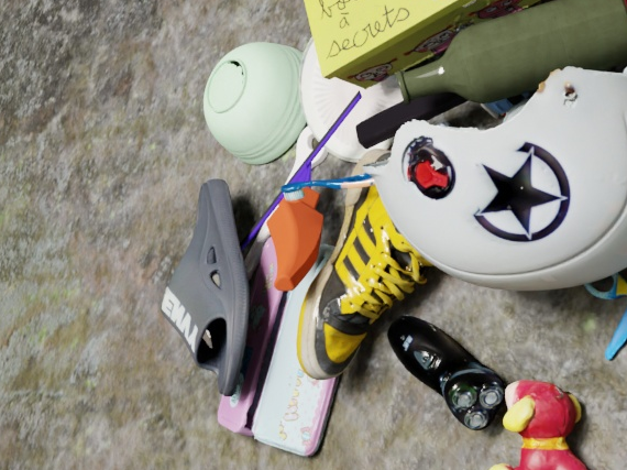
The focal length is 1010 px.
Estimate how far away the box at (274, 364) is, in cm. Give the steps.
Edge pixels: (328, 247), (275, 448)
Real size across the view ≈ 21.8 cm
Apparent size = √((328 − 275)² + (448 − 247)²) = 208 px
Depth = focal length × real size / apparent size = 1010 × 21.8 / 208 = 105.9 cm
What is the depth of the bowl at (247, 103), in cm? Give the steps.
Edge pixels: (254, 42), (254, 165)
Real size across the view ≈ 14.5 cm
Apparent size = 165 − 42 = 123 px
Depth = focal length × real size / apparent size = 1010 × 14.5 / 123 = 119.1 cm
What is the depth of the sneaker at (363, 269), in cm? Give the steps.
Edge pixels: (376, 186), (304, 370)
Real size across the view ≈ 18.9 cm
Apparent size = √((376 − 304)² + (370 − 186)²) = 198 px
Depth = focal length × real size / apparent size = 1010 × 18.9 / 198 = 96.4 cm
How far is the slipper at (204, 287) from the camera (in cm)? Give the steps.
Edge pixels: (221, 179), (221, 394)
Real size across the view ≈ 23.1 cm
Apparent size = 394 − 179 = 215 px
Depth = focal length × real size / apparent size = 1010 × 23.1 / 215 = 108.5 cm
